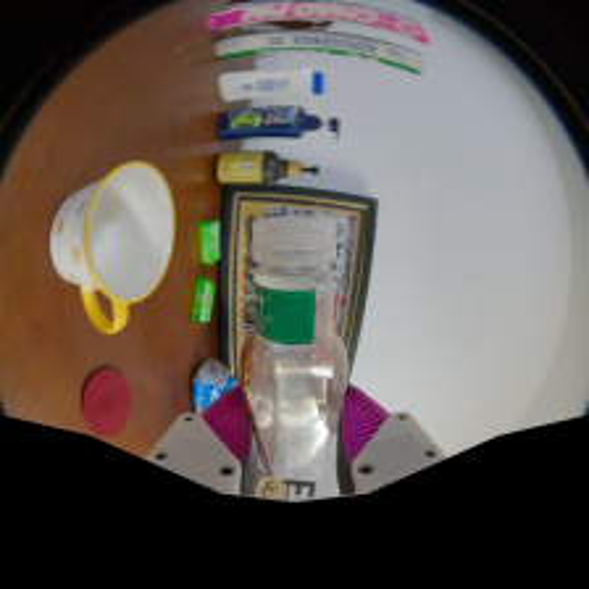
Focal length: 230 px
How far away from the viewer does the point at (443, 248) sit in inches?
21.2 inches
Let me check the distance from the spot at pixel (235, 124) to the point at (443, 248). Answer in inches.
23.5 inches
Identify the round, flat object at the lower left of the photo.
a dark red disc
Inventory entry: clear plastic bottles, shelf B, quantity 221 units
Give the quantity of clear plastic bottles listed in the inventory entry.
221 units
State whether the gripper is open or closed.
The gripper is closed around a clear bottle.
Please report the distance between the lens and the spot at pixel (235, 124). Answer in inches.
13.3 inches
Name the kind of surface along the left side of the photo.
brown, wood-like tabletop
